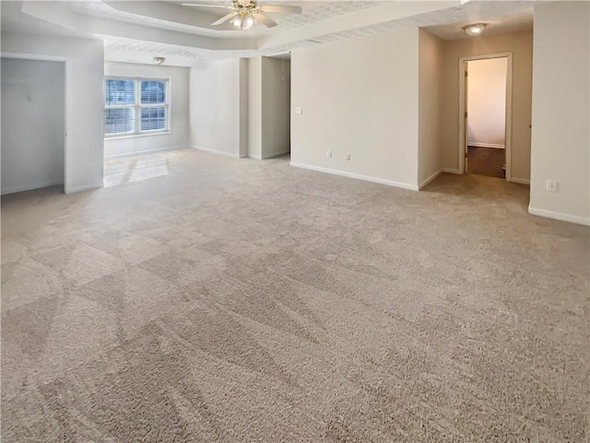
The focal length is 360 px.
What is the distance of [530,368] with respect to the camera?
1904mm

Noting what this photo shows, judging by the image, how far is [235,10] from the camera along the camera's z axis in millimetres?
4098

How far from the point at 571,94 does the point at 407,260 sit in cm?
285

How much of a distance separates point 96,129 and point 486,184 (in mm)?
6569

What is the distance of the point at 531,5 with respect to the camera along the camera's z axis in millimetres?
4301

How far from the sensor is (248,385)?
71.1 inches

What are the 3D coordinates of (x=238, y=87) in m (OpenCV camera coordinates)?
(-1.33, -3.15, 8.49)

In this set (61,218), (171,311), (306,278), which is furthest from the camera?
(61,218)

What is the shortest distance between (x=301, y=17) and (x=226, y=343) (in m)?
5.04

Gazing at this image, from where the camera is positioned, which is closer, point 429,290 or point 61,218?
point 429,290

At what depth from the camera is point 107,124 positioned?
8.94m

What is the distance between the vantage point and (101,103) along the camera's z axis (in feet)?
19.1

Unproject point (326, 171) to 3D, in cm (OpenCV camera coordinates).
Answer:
(62, -99, 710)

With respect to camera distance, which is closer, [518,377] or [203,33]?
[518,377]

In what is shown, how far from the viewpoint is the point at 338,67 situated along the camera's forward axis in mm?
6438

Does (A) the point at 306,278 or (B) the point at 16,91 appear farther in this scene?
(B) the point at 16,91

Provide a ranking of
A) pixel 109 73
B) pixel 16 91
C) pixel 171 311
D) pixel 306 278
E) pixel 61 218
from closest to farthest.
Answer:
pixel 171 311, pixel 306 278, pixel 61 218, pixel 16 91, pixel 109 73

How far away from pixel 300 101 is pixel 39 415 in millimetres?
6637

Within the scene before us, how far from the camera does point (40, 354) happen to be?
6.64 ft

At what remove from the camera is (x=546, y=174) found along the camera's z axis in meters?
4.39

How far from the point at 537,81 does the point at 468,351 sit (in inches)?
147

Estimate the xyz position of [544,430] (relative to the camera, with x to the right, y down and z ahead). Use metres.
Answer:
(1.06, 0.88, 1.53)

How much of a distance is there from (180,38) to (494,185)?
5.97 m
